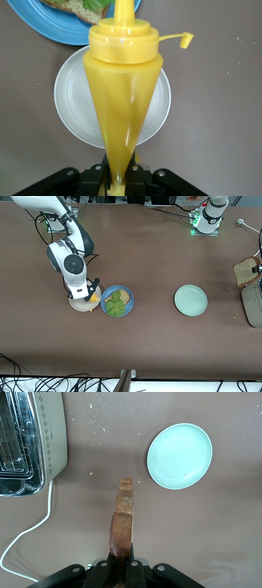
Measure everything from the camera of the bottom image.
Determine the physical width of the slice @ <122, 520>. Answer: 1.8 cm
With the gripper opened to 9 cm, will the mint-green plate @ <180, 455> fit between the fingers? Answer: Nope
